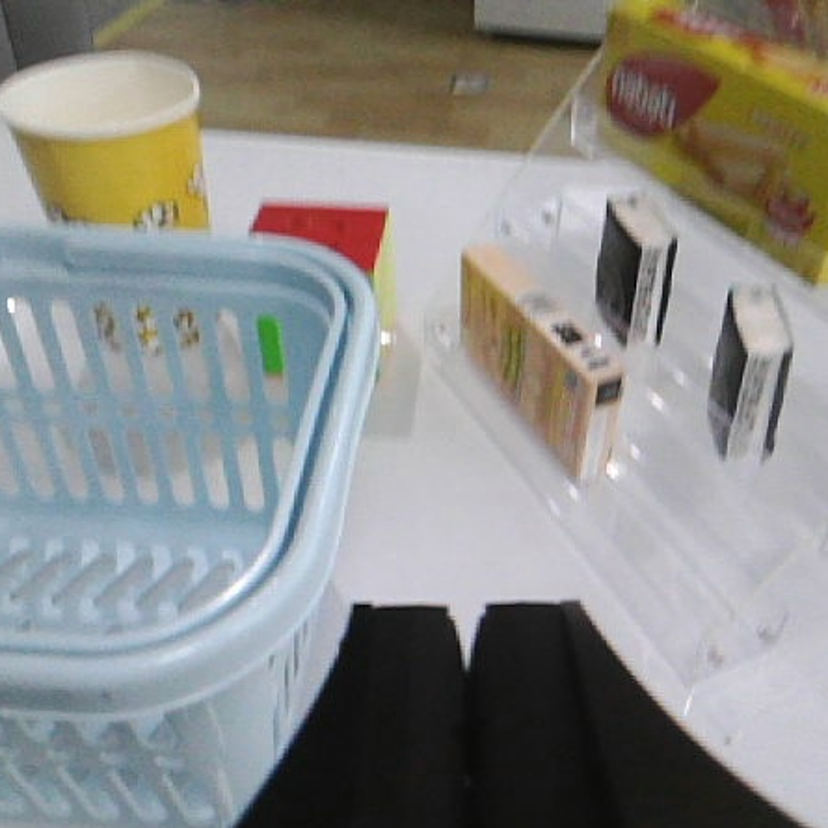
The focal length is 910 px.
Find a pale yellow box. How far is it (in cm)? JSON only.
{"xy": [787, 147], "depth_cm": 43.8}
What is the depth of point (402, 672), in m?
0.10
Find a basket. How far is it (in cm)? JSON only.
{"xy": [110, 419], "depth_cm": 46.1}
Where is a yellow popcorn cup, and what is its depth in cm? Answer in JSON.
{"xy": [103, 121], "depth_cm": 56.7}
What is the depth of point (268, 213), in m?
0.61
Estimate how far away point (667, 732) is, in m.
0.09
